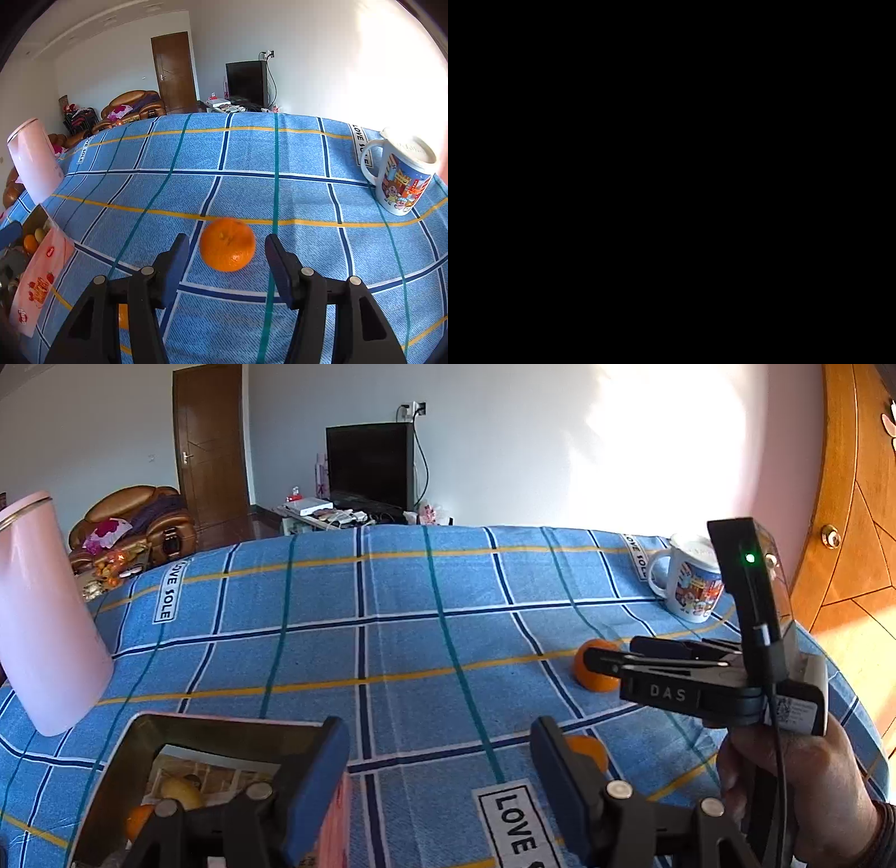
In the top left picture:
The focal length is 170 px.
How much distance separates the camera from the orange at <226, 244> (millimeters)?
The camera sees the orange at <226, 244> at a depth of 126 mm.
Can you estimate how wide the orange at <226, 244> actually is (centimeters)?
The real width of the orange at <226, 244> is roughly 4.6 cm.
